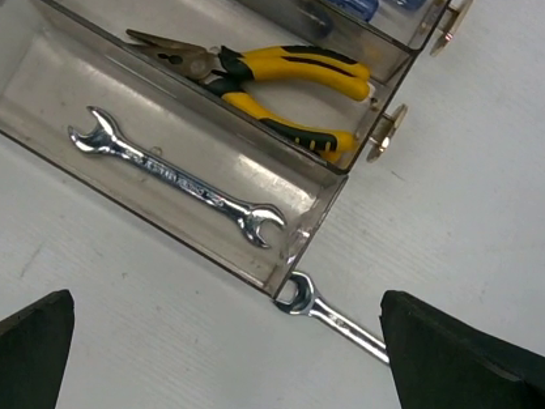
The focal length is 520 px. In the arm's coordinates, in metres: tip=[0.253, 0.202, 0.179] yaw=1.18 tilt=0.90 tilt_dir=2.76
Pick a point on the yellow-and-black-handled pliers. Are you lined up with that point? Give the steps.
Yellow-and-black-handled pliers: pixel (292, 71)
Spot straight below the gripper: (234, 278)
Gap right in the picture ≈ 0.039 m
Gap up in the picture ≈ 0.129 m
Picture right, in the arm's axes = (cos(yaw), sin(yaw)) = (cos(1.18), sin(1.18)) = (0.381, 0.925)
Picture up, in the arm's axes = (-sin(yaw), cos(yaw)) = (-0.925, 0.381)
Move = gap right · picture right + gap up · picture up = 0.039 · (0.381, 0.925) + 0.129 · (-0.925, 0.381) = (-0.104, 0.085) m
New position = tip + move = (0.253, 0.202) + (-0.104, 0.085) = (0.149, 0.287) m
Length of the move = √((-0.104)² + 0.085²) = 0.134 m
Lined up (within 0.02 m)? 0.134 ≥ 0.02, so no
